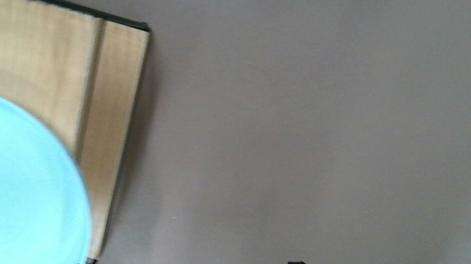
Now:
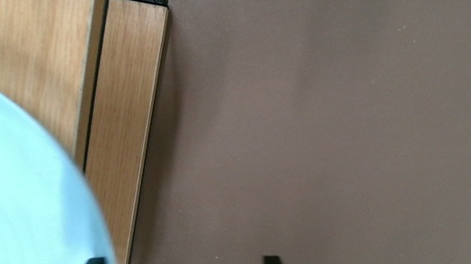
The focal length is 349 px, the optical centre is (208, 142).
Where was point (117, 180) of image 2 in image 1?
[102, 155]
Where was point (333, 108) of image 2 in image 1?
[268, 118]
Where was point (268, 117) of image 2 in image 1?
[218, 120]
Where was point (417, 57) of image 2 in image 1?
[333, 87]
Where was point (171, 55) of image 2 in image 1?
[150, 66]
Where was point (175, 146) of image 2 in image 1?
[148, 134]
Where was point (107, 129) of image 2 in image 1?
[98, 118]
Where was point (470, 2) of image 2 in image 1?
[375, 51]
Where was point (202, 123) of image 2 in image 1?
[169, 119]
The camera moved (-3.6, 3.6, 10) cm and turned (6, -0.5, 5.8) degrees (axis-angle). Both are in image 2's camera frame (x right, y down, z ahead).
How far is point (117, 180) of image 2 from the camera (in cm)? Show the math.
In image 1: (102, 155)
Lens distortion: small
Corrected for the turn = (102, 155) rotated by (-6, 0.5, -5.8) degrees = (108, 202)
Shift in y = 202 − 180 = 22 px
Pixels from centre = 202 − 142 = 60 px
Depth = (focal length × move down − pixels from centre × move ahead) ÷ shift = (349 × 3.6 − 60 × 10) ÷ 22 = (1256.4 − 600) ÷ 22 = 656.4 ÷ 22 = 29.8 cm
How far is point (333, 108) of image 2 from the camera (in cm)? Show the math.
In image 1: (268, 118)
Lens distortion: small
Corrected for the turn = (268, 118) rotated by (-6, 0.5, -5.8) degrees = (270, 148)
Shift in x = 270 − 333 = -63 px
Pixels from centre = 270 − 208 = 62 px
Depth = (focal length × move right − pixels from centre × move ahead) ÷ shift = (349 × (-3.6) − 62 × 10) ÷ (-63) = (-1256.4 − 620) ÷ (-63) = -1876.4 ÷ (-63) = 29.8 cm
